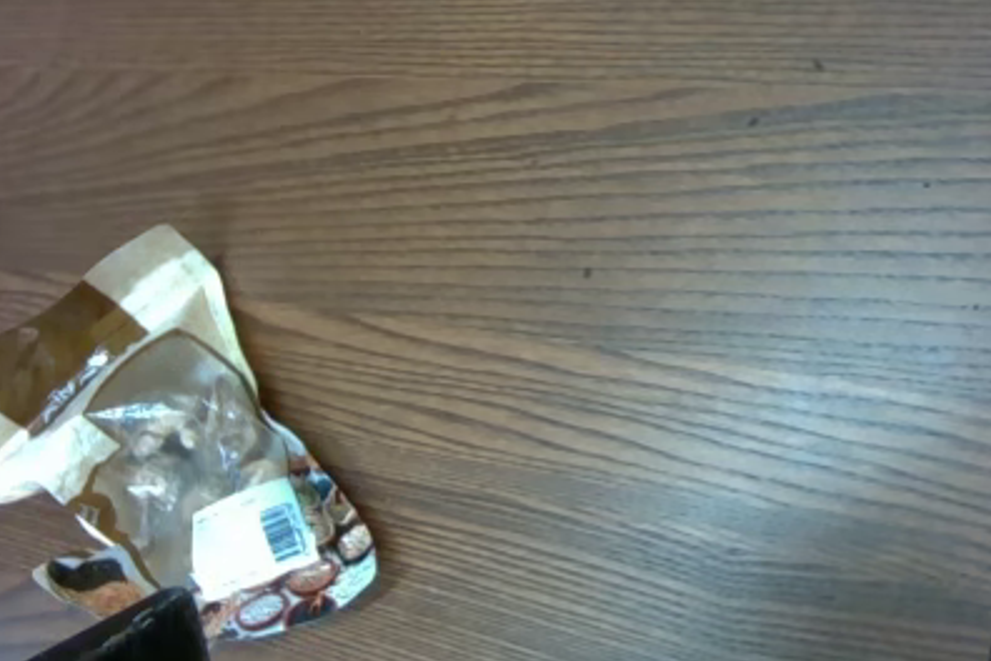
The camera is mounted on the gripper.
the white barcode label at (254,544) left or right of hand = left
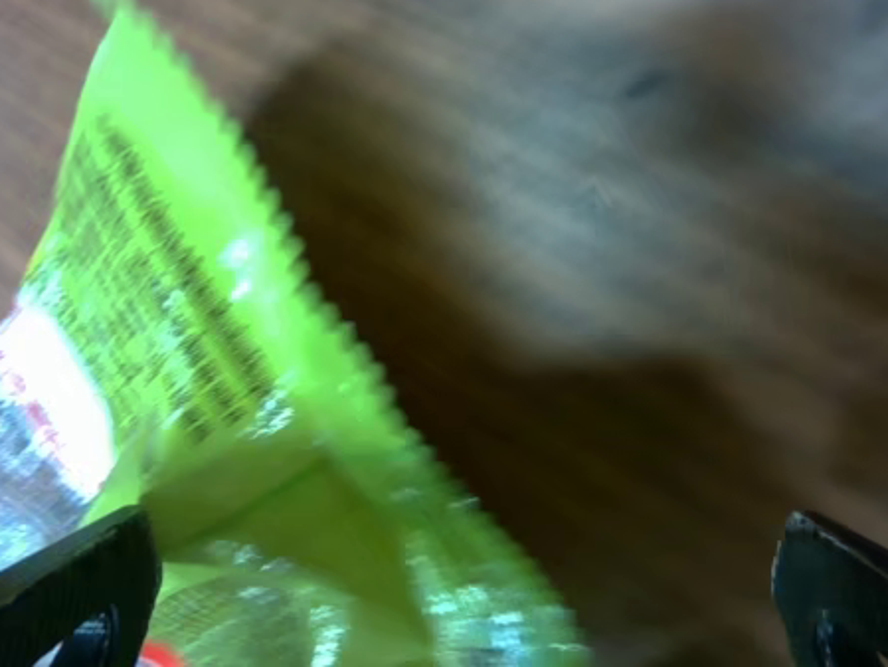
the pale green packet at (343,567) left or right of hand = left
